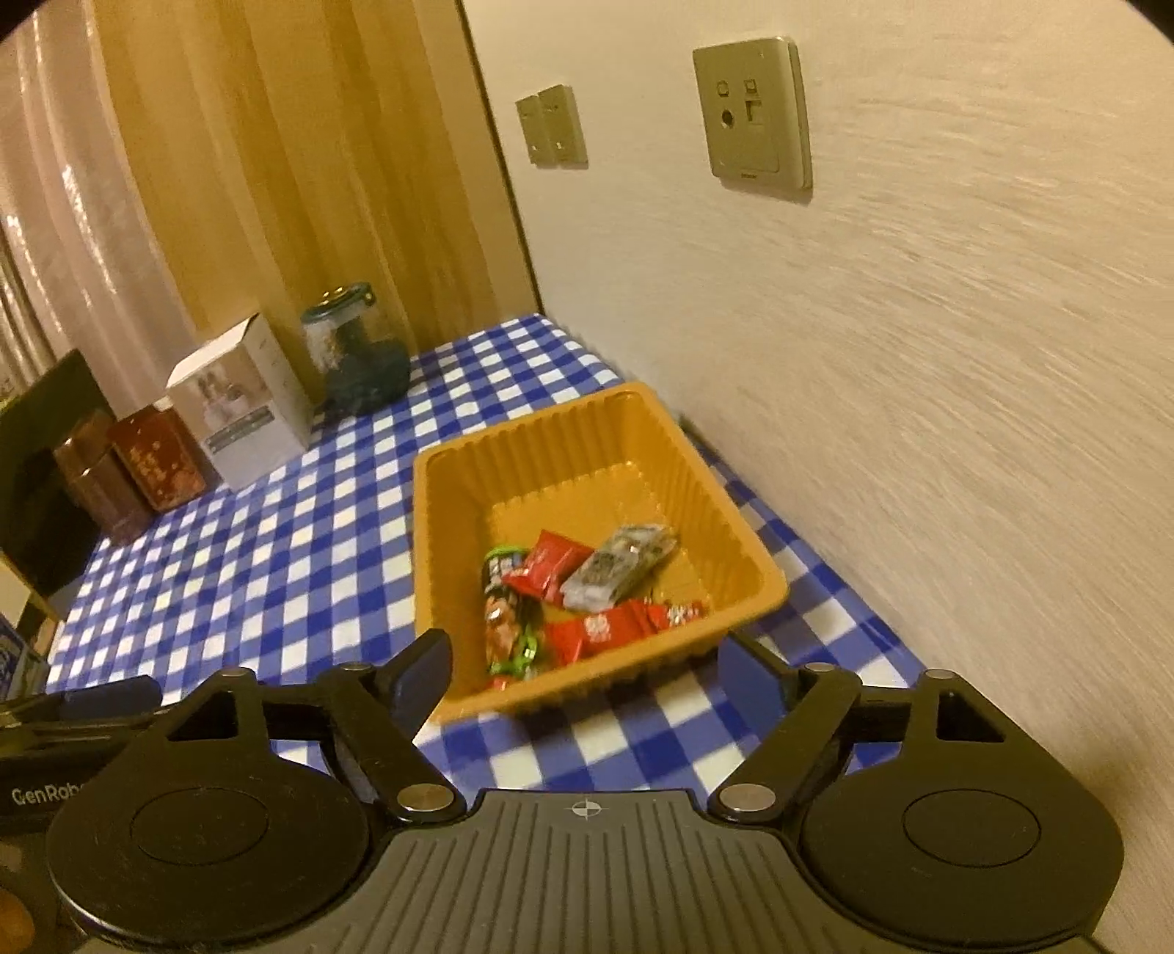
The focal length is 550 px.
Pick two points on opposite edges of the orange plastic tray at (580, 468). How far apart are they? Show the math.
Actual span ≈ 21.2 cm
Edges: (416, 600), (728, 496)
Apparent span = √((728 − 416)² + (600 − 496)²) = 329 px
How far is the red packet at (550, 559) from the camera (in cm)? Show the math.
Actual span ≈ 5.1 cm
Edges: (530, 596), (563, 537)
Apparent span = √((563 − 530)² + (596 − 537)²) = 68 px
Depth = focal length × actual span / apparent span = 550 × 5.1 / 68 = 41.2 cm
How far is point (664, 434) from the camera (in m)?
0.419
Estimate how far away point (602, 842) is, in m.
0.051
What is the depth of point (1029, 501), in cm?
18.1
